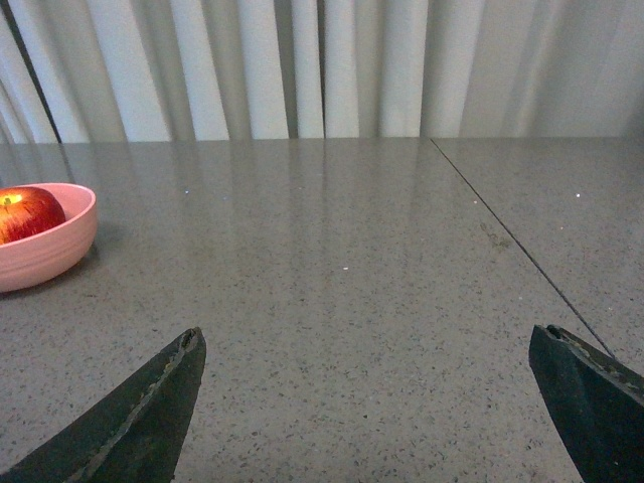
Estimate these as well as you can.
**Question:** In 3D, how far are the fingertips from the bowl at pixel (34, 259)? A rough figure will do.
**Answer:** About 29 cm.

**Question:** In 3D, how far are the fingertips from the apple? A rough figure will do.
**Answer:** About 34 cm.

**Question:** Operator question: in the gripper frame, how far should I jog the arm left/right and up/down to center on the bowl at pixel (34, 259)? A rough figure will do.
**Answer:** Left 22 cm, down 9 cm.

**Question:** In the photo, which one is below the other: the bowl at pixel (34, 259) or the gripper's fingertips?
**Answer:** The gripper's fingertips.

